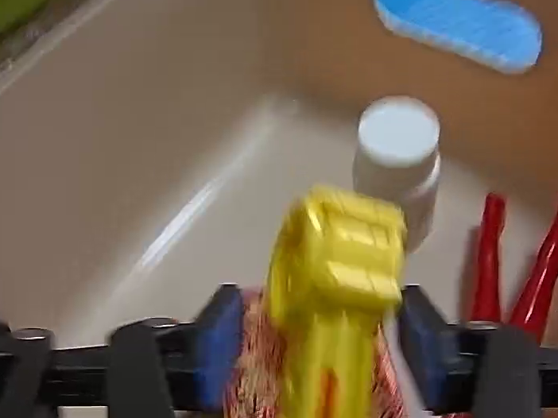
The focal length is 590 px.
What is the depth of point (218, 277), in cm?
26.0
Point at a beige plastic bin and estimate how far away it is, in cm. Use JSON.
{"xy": [132, 169], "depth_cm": 24.8}
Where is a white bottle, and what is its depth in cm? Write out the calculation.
Location: (397, 155)
Edges: (353, 166), (438, 177)
Size in pixels = √((438 - 353)² + (177 - 166)²) = 86 px
True size ≈ 3.5 cm
Distance from the camera = focal length × true size / size in pixels = 590 × 3.5 / 86 = 24.0 cm
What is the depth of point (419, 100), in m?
0.287
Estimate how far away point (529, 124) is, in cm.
25.5
